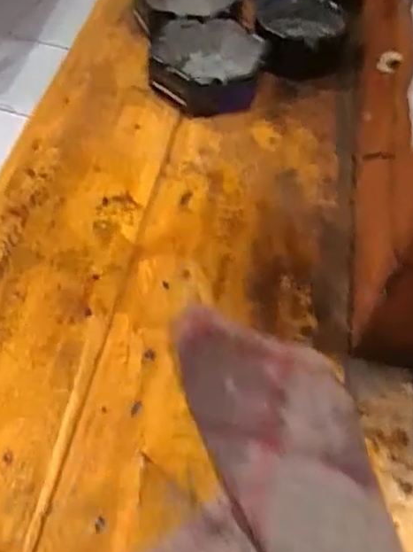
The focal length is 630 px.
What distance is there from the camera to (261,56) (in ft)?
2.115

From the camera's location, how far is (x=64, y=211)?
0.527 metres

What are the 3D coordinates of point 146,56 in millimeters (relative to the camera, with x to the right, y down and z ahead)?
(-64, -232, 652)

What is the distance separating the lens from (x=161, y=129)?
23.83 inches

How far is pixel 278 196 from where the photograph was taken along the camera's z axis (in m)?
0.559

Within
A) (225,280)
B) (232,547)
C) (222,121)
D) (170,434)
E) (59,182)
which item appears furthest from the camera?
(222,121)

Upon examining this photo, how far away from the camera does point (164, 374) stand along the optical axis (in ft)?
1.434

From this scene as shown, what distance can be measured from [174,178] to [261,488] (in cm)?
29.3

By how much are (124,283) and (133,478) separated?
14.8 centimetres

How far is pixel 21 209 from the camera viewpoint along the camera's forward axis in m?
0.523

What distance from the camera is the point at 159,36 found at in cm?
63.7

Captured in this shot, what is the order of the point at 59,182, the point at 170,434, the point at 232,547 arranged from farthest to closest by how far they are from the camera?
the point at 59,182 > the point at 170,434 > the point at 232,547

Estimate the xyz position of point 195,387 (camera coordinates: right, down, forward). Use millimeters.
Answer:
(-8, 75, 432)

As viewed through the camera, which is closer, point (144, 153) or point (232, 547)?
point (232, 547)

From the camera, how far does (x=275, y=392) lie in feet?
1.412

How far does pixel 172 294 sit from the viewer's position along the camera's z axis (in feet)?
1.585

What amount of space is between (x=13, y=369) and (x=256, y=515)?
0.619 feet

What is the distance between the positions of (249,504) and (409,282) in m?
0.164

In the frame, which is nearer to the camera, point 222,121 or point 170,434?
point 170,434

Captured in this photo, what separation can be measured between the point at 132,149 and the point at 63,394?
0.829 feet

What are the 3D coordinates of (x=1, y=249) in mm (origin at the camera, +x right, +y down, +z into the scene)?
(-161, -22, 493)

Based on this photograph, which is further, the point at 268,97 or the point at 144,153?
the point at 268,97

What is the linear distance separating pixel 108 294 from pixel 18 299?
0.066m
